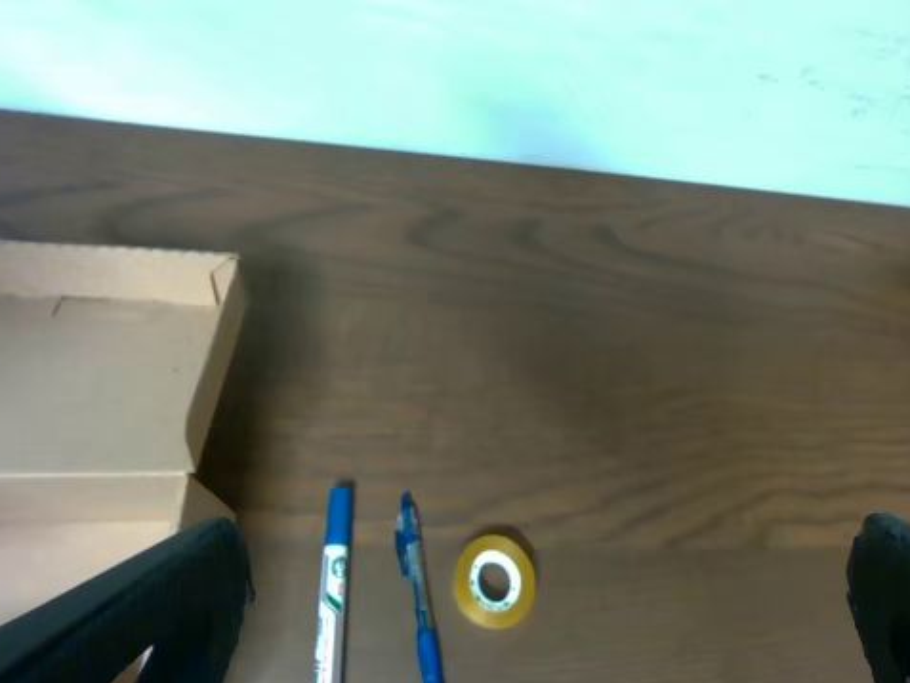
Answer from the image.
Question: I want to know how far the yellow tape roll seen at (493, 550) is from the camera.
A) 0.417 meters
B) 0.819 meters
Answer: A

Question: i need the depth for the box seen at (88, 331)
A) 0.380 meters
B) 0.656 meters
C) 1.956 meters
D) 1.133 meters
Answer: A

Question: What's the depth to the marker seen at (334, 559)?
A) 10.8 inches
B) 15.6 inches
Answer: B

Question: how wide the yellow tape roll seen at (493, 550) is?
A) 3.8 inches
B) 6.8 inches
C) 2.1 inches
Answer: C

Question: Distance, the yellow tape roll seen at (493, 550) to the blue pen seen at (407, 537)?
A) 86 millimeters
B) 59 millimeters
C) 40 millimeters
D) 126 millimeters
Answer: B

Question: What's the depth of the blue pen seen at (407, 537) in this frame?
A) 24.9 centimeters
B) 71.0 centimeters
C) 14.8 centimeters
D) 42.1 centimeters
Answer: D

